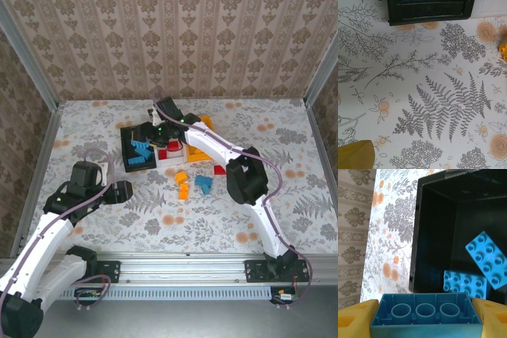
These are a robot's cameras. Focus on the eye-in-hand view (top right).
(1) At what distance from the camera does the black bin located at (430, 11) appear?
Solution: 8.7 inches.
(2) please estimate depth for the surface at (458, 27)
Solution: Roughly 10.8 inches.
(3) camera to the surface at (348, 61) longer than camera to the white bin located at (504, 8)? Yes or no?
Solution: no
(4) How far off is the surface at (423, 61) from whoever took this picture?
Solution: Estimated at 9.8 inches.
